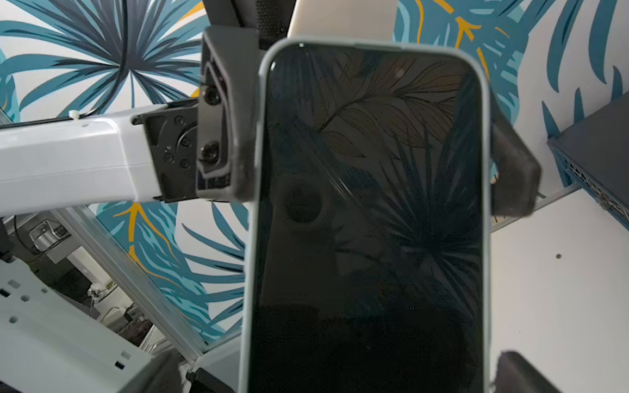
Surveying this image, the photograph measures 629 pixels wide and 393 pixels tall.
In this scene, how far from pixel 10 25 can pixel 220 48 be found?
0.629 meters

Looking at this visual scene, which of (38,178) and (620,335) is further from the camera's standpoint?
(620,335)

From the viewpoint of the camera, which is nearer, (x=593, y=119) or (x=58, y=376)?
(x=58, y=376)

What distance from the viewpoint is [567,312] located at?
351mm

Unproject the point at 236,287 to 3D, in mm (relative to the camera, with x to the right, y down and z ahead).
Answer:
(-141, 154, 707)

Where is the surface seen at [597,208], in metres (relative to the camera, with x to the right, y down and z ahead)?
(0.333, 0.013, 0.413)

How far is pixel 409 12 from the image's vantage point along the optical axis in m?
0.463

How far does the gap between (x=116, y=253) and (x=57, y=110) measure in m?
0.250

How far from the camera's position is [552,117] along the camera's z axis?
0.497m

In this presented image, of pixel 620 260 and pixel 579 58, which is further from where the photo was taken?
pixel 579 58

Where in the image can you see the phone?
(369,235)

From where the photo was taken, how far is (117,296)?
1.250m

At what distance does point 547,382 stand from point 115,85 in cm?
63.4

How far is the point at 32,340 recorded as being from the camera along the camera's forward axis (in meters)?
0.303

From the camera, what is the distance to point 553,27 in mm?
447

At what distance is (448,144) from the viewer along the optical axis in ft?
0.333

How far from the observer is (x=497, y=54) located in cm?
47.1
